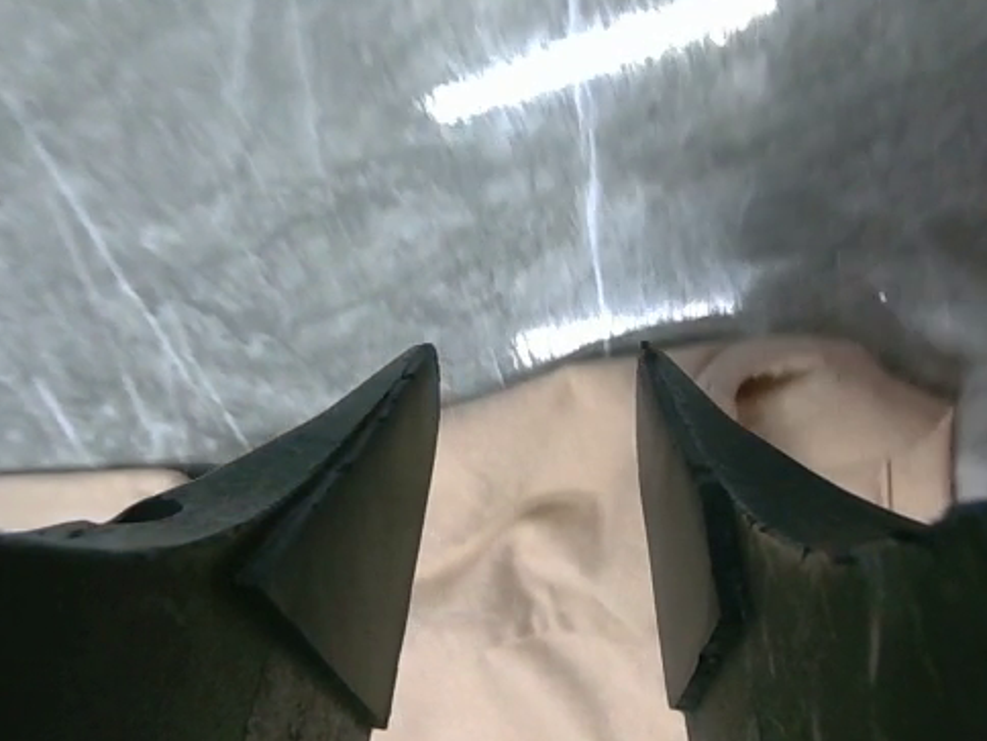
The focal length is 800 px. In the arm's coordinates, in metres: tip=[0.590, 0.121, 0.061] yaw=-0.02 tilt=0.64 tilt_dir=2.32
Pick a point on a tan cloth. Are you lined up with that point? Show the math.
Tan cloth: pixel (531, 656)
Spot straight below the gripper: (622, 279)
Gap right in the image ≈ -0.028 m
Gap up in the image ≈ -0.139 m
Image right, in the arm's axes = (cos(yaw), sin(yaw)) = (cos(-0.02), sin(-0.02)) = (1.000, -0.020)
Image up, in the arm's axes = (-sin(yaw), cos(yaw)) = (0.020, 1.000)
Move = gap right × image right + gap up × image up = -0.028 × (1.000, -0.020) + (-0.139) × (0.020, 1.000) = (-0.031, -0.138) m
New position = tip + move = (0.590, 0.121) + (-0.031, -0.138) = (0.559, -0.017) m
Length of the move = √((-0.031)² + (-0.138)²) = 0.141 m
Lined up (within 0.02 m)? 0.141 ≥ 0.02, so no
